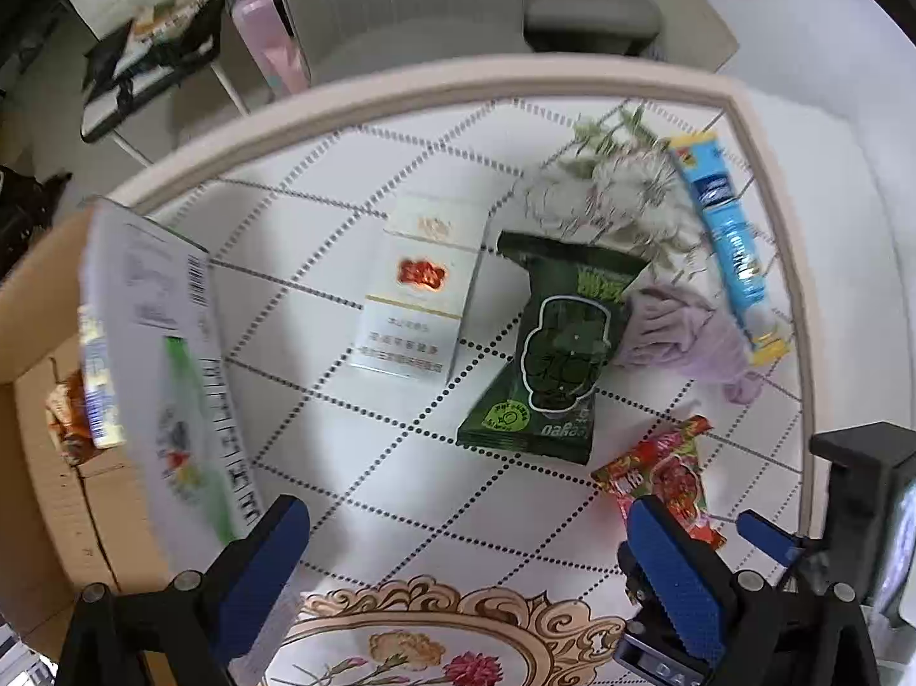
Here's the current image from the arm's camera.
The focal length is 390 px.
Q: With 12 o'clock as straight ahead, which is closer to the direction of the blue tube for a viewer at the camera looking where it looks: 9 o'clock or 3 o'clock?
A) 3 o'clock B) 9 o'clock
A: A)
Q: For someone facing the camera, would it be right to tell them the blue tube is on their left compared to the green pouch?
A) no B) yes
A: B)
